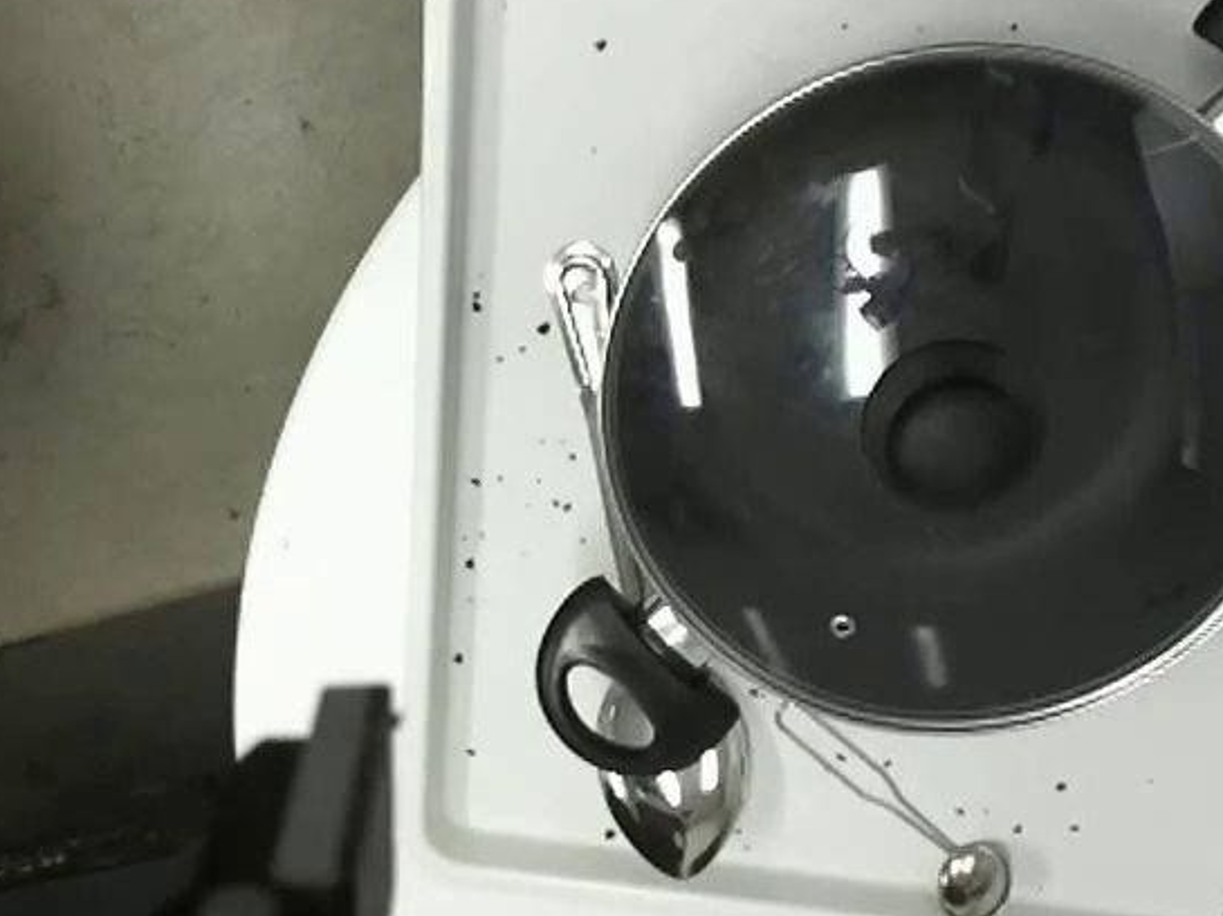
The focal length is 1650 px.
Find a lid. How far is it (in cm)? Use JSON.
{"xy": [959, 398], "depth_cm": 54.7}
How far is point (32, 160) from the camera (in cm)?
155.6
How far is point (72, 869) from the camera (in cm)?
123.3
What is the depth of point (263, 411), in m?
1.603
